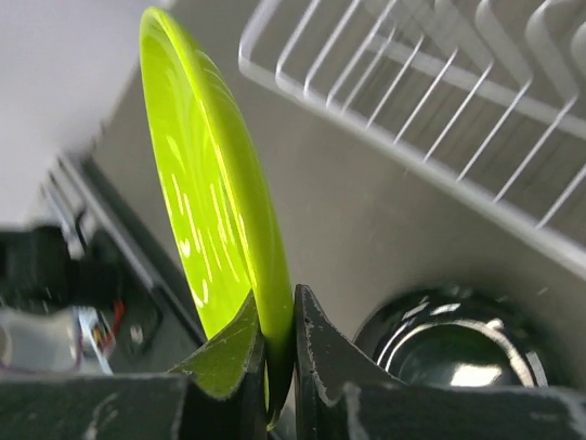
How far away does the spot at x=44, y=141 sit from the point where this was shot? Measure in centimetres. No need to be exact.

69 cm

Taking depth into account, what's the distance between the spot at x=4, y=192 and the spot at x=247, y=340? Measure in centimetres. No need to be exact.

76 cm

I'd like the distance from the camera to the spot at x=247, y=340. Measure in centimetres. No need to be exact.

9 cm

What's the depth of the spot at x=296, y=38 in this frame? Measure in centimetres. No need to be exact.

44 cm

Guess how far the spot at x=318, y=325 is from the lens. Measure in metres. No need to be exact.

0.10 m

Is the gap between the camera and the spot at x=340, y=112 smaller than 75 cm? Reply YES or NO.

YES

